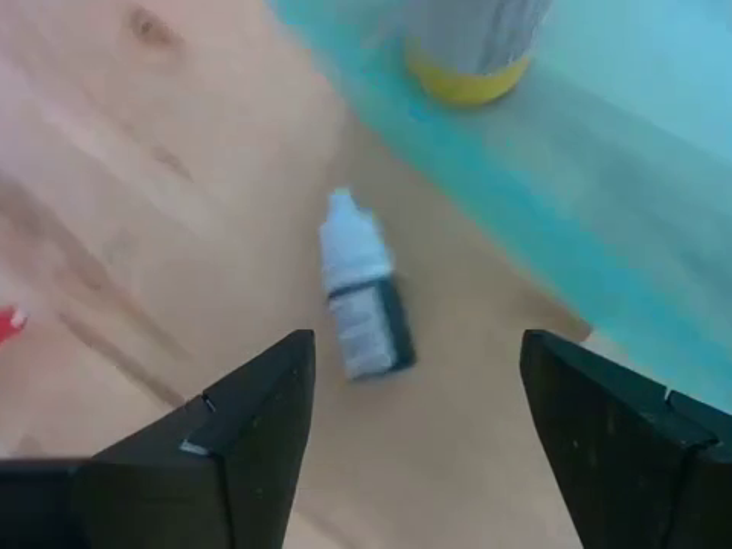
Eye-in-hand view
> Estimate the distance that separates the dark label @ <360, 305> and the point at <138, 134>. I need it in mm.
Going straight from the dark label @ <360, 305> to the point at <138, 134> covers 88 mm.
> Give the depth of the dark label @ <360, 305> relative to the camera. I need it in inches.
Measured from the camera, the dark label @ <360, 305> is 4.8 in away.
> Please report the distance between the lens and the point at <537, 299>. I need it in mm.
The point at <537, 299> appears at a camera distance of 134 mm.
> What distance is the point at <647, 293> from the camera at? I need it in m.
The camera is separated from the point at <647, 293> by 0.130 m.
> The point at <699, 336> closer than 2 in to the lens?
no
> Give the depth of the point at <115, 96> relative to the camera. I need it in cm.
Along the camera's viewing axis, the point at <115, 96> is 15.2 cm out.
